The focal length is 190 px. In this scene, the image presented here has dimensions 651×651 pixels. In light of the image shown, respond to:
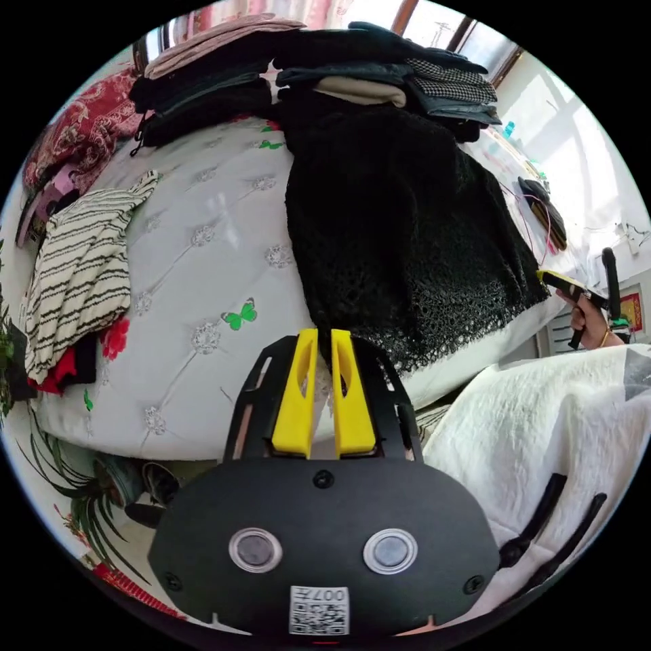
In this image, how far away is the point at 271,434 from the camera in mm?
63

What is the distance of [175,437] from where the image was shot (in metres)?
0.16

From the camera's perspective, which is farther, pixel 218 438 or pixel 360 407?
pixel 218 438

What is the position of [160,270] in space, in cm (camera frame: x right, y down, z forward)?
(-22.4, -8.3, 18.9)

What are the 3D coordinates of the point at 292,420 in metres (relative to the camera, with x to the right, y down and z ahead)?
(-0.013, 0.034, 0.068)

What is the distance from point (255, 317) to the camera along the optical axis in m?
0.19

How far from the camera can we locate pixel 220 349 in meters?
0.18

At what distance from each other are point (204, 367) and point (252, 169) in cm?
30.9

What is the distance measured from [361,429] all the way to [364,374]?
29mm

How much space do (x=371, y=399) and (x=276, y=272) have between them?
176 mm

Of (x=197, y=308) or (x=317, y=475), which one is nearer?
(x=317, y=475)

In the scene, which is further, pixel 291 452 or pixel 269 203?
pixel 269 203

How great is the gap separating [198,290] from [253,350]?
4.03 inches

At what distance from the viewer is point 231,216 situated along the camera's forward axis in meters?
0.21

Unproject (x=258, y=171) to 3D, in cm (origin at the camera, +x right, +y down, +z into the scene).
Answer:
(-11.1, -26.0, 23.3)

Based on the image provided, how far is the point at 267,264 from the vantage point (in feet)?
0.67

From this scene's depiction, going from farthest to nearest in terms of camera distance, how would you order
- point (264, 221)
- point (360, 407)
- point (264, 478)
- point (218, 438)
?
point (264, 221), point (218, 438), point (360, 407), point (264, 478)

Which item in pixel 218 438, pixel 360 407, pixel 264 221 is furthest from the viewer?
pixel 264 221

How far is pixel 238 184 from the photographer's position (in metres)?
0.22

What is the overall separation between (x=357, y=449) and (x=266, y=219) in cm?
26.1

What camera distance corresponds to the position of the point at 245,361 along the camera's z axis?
0.18m

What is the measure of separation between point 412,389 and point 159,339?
1.001 ft

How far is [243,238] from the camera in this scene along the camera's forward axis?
0.684ft
